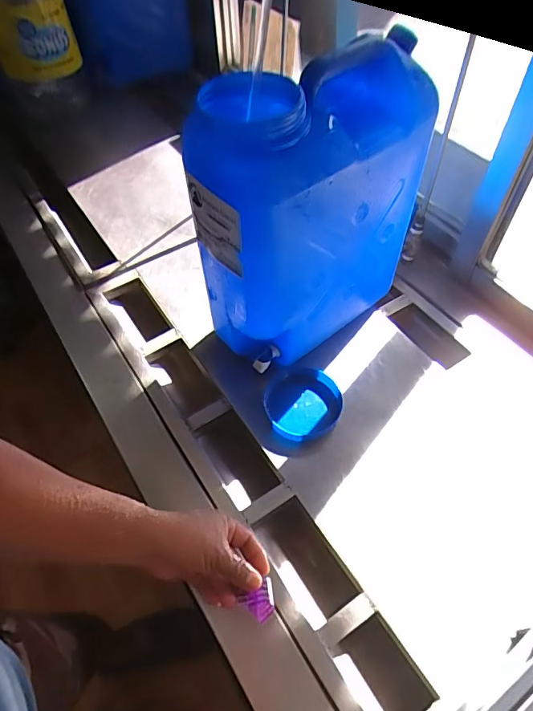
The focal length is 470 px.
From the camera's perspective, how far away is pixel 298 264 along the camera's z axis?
2.002ft

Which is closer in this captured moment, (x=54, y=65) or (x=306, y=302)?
(x=306, y=302)

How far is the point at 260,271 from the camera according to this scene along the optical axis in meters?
0.609

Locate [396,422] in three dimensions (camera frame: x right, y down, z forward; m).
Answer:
(0.213, 0.110, 0.767)

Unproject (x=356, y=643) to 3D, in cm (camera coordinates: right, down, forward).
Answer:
(11.7, 37.5, 60.7)

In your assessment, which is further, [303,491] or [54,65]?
[54,65]

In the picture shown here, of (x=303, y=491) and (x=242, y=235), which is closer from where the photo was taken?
(x=242, y=235)

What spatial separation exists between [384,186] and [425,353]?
342 millimetres

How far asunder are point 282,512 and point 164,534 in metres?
0.281

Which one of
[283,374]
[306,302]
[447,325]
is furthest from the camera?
[447,325]

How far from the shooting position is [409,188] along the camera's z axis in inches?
26.94

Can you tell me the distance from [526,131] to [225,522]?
2.296 feet

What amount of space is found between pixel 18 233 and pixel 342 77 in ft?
2.785

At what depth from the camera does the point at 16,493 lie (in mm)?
369

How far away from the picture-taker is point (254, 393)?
806 mm

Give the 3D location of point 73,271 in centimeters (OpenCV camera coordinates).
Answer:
(-40.4, -17.6, 97.5)

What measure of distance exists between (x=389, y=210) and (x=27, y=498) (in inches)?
22.62

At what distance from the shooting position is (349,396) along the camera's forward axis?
800mm

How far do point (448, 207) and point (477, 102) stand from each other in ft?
0.699

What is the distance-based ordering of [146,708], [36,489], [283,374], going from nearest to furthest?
[36,489], [283,374], [146,708]

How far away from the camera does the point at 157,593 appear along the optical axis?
1111 millimetres

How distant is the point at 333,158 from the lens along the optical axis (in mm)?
535

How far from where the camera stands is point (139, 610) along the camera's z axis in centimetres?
109.9
